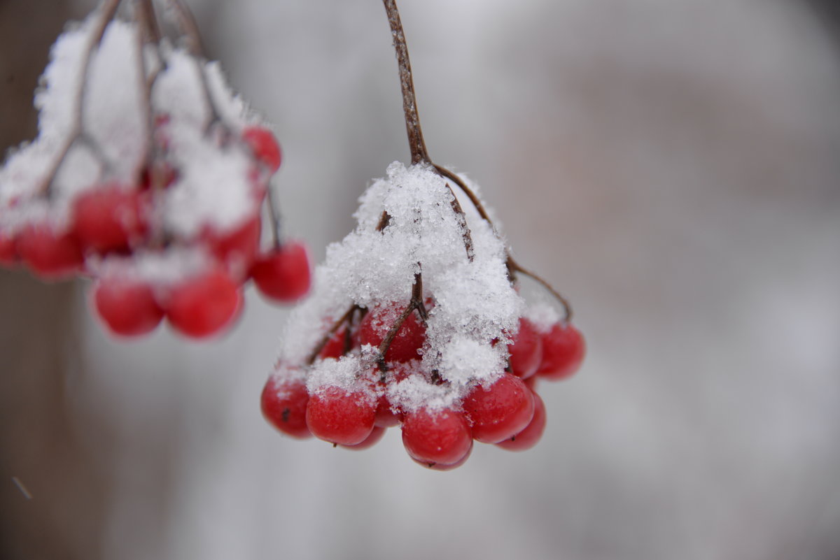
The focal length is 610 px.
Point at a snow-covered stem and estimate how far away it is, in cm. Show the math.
Position in the image: (402, 319)
Edges: (379, 368), (419, 263)
Apparent span = √((419 - 379)² + (368 - 263)²) = 112 px
True span ≈ 1.5 cm
Depth = focal length × true span / apparent span = 610 × 1.5 / 112 = 8.2 cm
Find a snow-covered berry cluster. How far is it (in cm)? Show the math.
Position in the image: (420, 331)
Edges: (327, 439), (498, 235)
Apparent span = √((498 - 327)² + (439 - 235)²) = 266 px
True span ≈ 3.8 cm
Depth = focal length × true span / apparent span = 610 × 3.8 / 266 = 8.7 cm
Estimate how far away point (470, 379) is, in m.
0.087
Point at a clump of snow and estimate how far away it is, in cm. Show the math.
Position in the image: (390, 281)
Edges: (389, 167), (442, 407)
Apparent span = √((442 - 389)² + (407 - 167)²) = 246 px
True span ≈ 3.5 cm
Depth = focal length × true span / apparent span = 610 × 3.5 / 246 = 8.7 cm
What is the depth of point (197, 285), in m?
0.056
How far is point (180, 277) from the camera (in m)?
0.057
